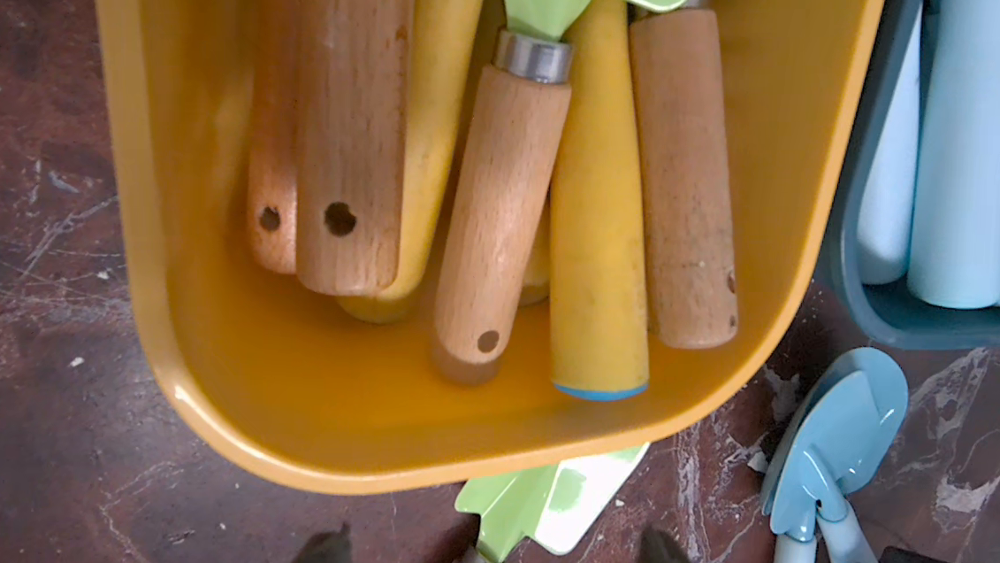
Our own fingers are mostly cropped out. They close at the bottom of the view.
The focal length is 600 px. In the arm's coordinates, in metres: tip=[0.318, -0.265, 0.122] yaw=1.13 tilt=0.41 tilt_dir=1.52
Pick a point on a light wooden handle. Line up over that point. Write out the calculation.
Light wooden handle: pixel (674, 42)
Where the gripper would land: (381, 320)
Error right in the image ≈ 0.071 m
Error up in the image ≈ 0.072 m
Image right, in the arm's axes = (cos(yaw), sin(yaw)) = (cos(1.13), sin(1.13)) = (0.427, 0.904)
Image up, in the arm's axes = (-sin(yaw), cos(yaw)) = (-0.904, 0.427)
Move = error right · image right + error up · image up = 0.071 · (0.427, 0.904) + 0.072 · (-0.904, 0.427) = (-0.035, 0.095) m
Goal = tip + move = (0.318, -0.265) + (-0.035, 0.095) = (0.283, -0.170) m
Length of the move = √((-0.035)² + 0.095²) = 0.101 m
Lined up before the move (within 0.02 m)? 0.101 ≥ 0.02, so no
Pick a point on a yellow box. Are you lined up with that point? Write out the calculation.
Yellow box: pixel (314, 396)
Where the gripper would land: (381, 320)
Error right in the image ≈ -0.021 m
Error up in the image ≈ -0.004 m
Image right, in the arm's axes = (cos(yaw), sin(yaw)) = (cos(1.13), sin(1.13)) = (0.427, 0.904)
Image up, in the arm's axes = (-sin(yaw), cos(yaw)) = (-0.904, 0.427)
Move = error right · image right + error up · image up = -0.021 · (0.427, 0.904) + (-0.004) · (-0.904, 0.427) = (-0.005, -0.021) m
Goal = tip + move = (0.318, -0.265) + (-0.005, -0.021) = (0.313, -0.286) m
Length of the move = √((-0.005)² + (-0.021)²) = 0.022 m
Lined up (within 0.02 m)? 0.022 ≥ 0.02, so no
